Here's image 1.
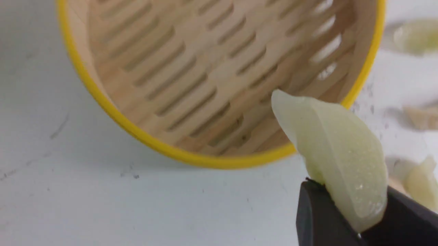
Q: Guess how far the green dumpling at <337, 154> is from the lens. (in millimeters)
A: 101 mm
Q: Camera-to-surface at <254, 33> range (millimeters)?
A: 264 mm
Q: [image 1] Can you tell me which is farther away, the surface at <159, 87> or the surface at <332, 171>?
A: the surface at <159, 87>
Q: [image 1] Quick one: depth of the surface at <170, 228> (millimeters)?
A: 281 mm
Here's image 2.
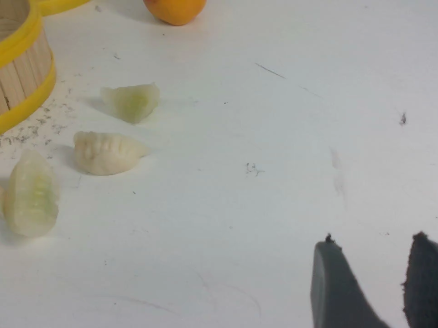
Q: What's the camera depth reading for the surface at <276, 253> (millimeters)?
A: 257 mm
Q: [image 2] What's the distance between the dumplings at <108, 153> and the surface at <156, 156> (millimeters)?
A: 39 mm
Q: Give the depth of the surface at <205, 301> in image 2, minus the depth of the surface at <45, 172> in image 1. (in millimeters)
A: -46 mm
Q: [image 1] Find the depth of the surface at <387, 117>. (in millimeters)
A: 294 mm
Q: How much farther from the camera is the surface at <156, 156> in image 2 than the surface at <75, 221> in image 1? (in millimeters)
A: 48 mm
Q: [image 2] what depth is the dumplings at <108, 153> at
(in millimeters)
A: 303 mm
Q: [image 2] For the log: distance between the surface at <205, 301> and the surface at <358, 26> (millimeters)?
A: 398 mm
